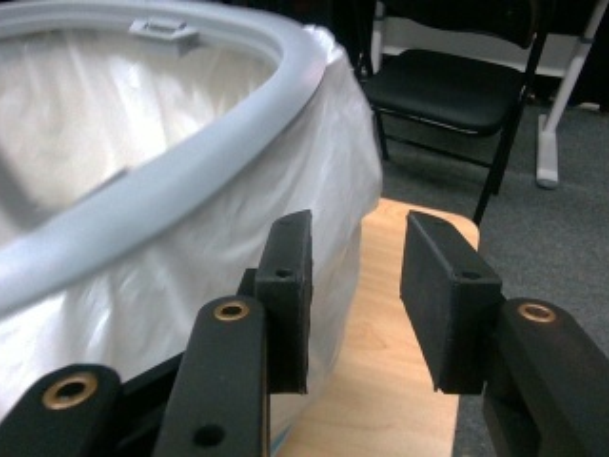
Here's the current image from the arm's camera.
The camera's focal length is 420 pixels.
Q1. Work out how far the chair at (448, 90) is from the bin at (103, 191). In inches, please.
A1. Approximately 43.7 in

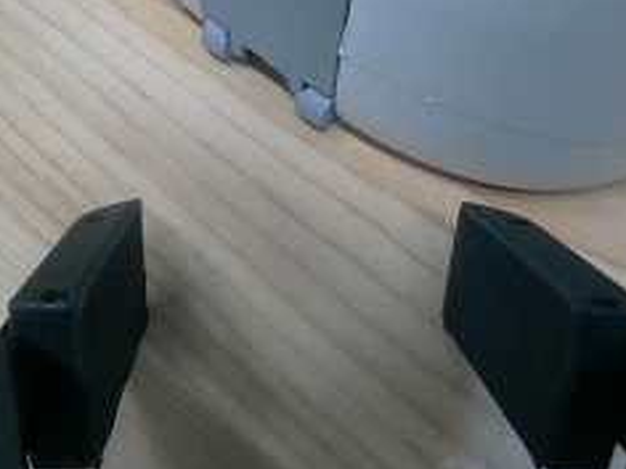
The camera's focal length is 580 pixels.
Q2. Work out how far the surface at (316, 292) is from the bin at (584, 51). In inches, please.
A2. Approximately 2.3 in

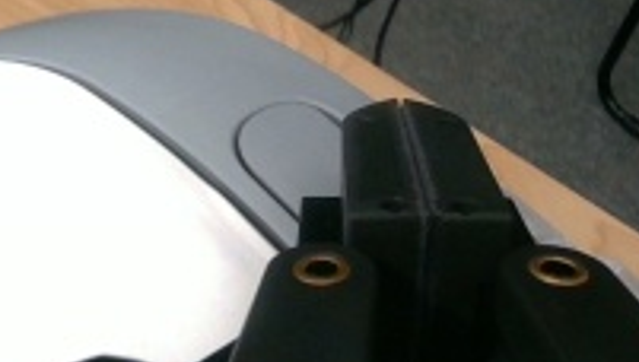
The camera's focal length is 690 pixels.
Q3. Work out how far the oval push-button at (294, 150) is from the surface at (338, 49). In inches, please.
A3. Approximately 14.3 in

